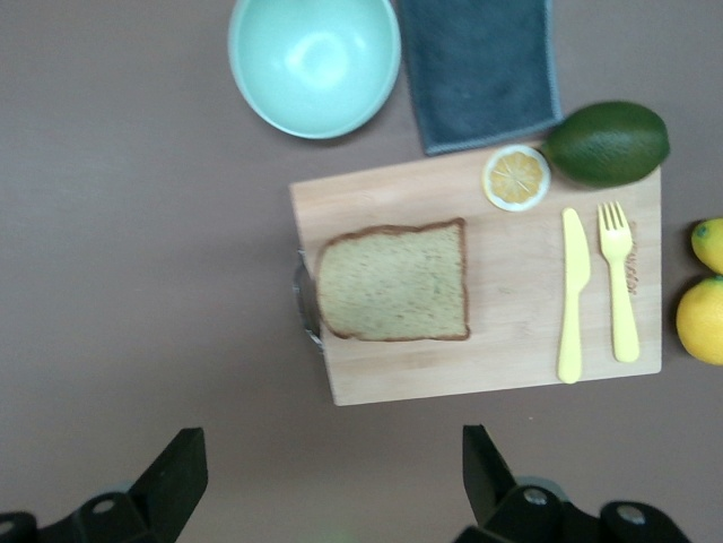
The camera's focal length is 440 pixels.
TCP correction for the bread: 3.8 centimeters to the right; 2.2 centimeters up
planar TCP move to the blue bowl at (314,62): 3.1 centimeters to the left; 21.9 centimeters up
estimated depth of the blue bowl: 38.6 centimeters
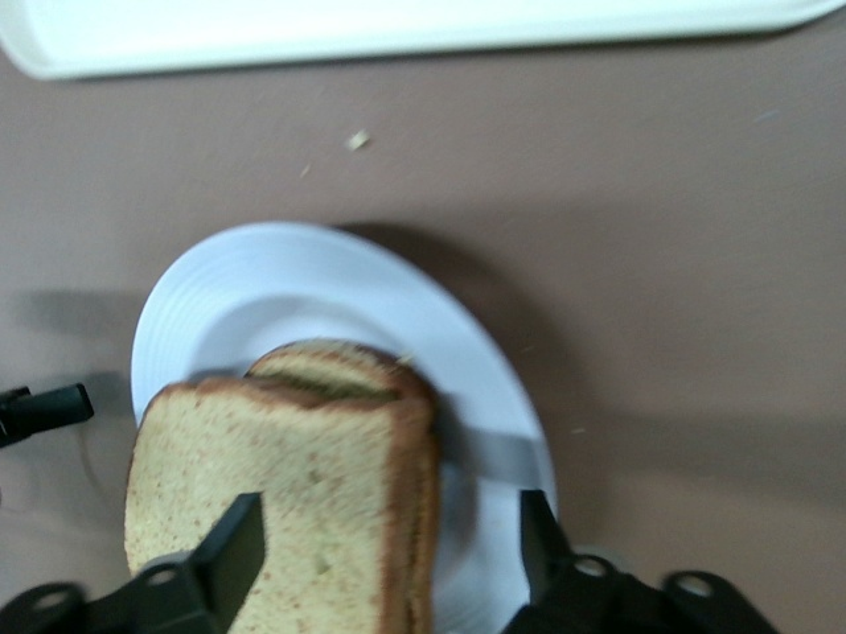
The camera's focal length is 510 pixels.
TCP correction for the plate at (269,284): 5.4 centimeters to the left; 6.8 centimeters up
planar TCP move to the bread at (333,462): 2.3 centimeters to the left; 0.5 centimeters up
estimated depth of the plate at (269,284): 21.2 centimeters
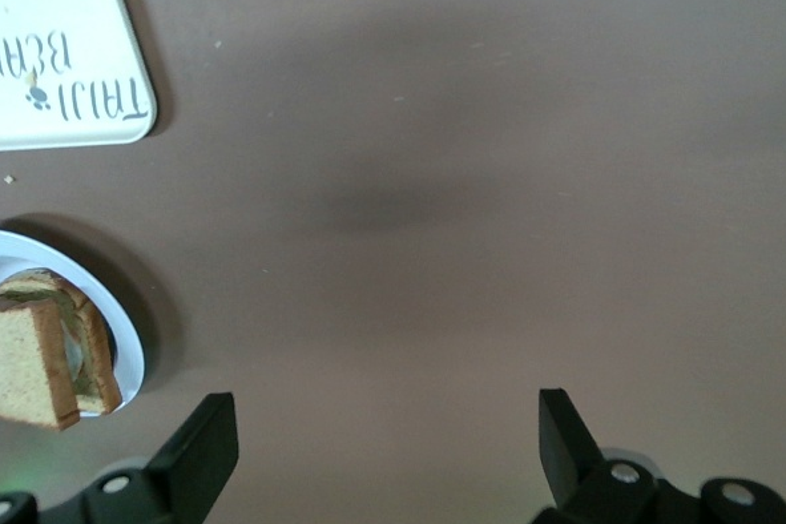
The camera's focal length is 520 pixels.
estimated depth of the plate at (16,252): 44.0 centimeters
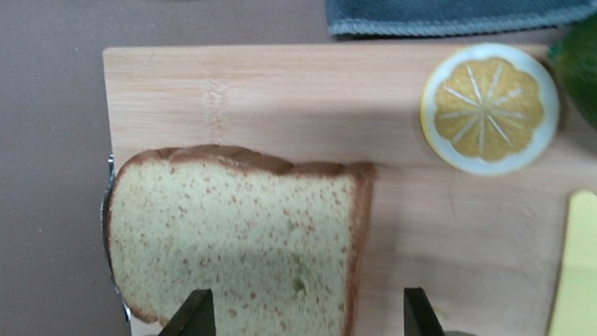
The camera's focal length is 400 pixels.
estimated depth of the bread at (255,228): 20.7 centimeters
